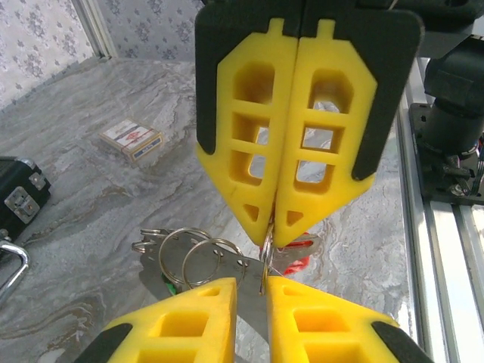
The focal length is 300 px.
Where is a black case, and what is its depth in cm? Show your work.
Pixel: (24, 187)
Edges: (25, 158), (25, 228)
Size in pixels = 228 − 158 = 70 px
Actual size ≈ 8.3 cm
Depth = focal length × actual size ÷ size in pixels = 300 × 8.3 ÷ 70 = 35.6 cm
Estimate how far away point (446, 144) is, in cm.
36.2
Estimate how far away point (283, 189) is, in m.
0.087
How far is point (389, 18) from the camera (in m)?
0.064
